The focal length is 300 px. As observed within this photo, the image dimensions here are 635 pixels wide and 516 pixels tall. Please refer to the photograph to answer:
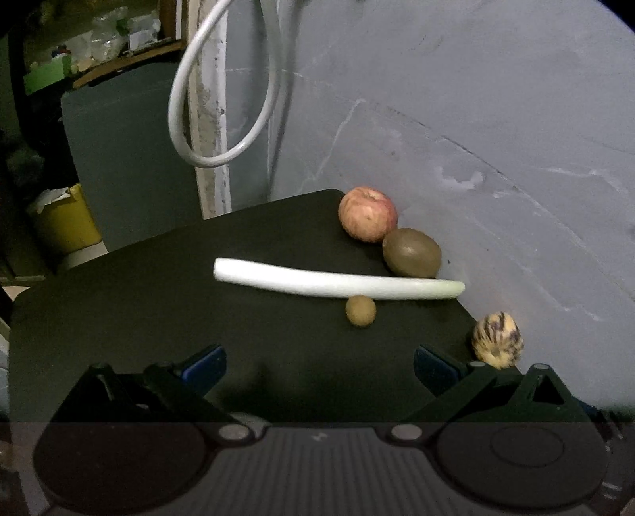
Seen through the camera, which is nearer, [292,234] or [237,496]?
[237,496]

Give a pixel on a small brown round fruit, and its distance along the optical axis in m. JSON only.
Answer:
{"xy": [360, 310], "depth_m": 0.248}

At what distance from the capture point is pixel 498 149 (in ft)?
0.666

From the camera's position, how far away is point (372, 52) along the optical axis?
26.5cm

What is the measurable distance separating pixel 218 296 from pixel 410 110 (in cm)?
26.9

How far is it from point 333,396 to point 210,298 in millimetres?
140

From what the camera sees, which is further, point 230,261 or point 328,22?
point 328,22

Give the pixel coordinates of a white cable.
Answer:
(222,99)

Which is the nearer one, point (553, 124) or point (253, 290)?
point (553, 124)

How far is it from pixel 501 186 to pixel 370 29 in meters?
0.232

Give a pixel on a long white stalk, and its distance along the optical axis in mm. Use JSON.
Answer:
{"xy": [337, 283], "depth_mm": 264}

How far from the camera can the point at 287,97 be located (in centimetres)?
44.9

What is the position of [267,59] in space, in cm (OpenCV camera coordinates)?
(-9.7, -38.6, 41.9)

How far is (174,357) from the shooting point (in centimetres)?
21.6

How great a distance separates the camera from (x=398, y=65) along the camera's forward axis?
0.247 metres

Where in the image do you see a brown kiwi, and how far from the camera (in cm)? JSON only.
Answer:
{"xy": [412, 253], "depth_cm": 28.0}

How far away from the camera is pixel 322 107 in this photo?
0.382 metres

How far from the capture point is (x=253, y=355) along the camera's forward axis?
0.230 meters

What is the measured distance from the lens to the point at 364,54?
27.6 cm

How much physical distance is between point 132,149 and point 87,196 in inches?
8.81

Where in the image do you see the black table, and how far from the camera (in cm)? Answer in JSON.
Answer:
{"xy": [139, 302], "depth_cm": 24.3}

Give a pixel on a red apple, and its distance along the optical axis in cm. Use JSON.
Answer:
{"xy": [367, 214], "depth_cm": 30.6}

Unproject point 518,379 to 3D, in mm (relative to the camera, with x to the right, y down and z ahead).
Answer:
(70, 37, 83)
